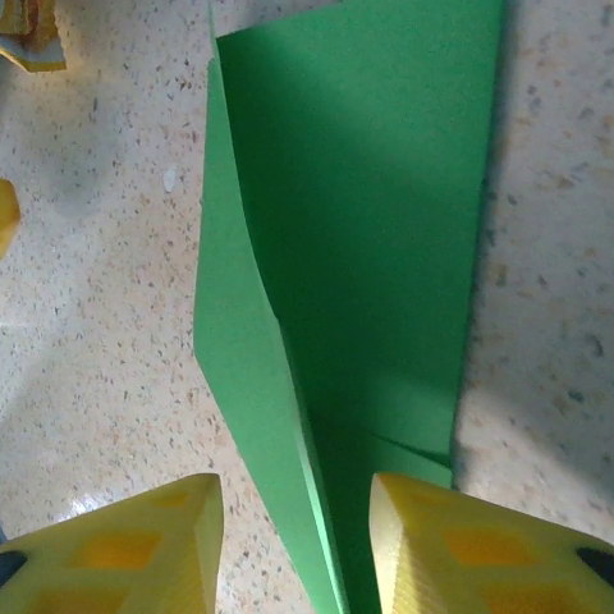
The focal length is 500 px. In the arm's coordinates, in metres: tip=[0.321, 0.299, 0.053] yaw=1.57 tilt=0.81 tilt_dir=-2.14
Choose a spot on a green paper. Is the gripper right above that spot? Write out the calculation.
Green paper: pixel (351, 109)
Going straight down, the gripper lands at: (405, 443)
Error right in the picture ≈ -0.013 m
Error up in the picture ≈ 0.083 m
Picture right, in the arm's axes = (cos(yaw), sin(yaw)) = (cos(1.57), sin(1.57)) = (0.001, 1.000)
Picture up, in the arm's axes = (-sin(yaw), cos(yaw)) = (-1.000, 0.001)
Move = error right × picture right + error up × picture up = -0.013 × (0.001, 1.000) + 0.083 × (-1.000, 0.001) = (-0.083, -0.013) m
Target = tip + move = (0.321, 0.299) + (-0.083, -0.013) = (0.238, 0.286) m
Distance to move = √((-0.083)² + (-0.013)²) = 0.084 m
Lined up (within 0.02 m)? 0.084 ≥ 0.02, so no
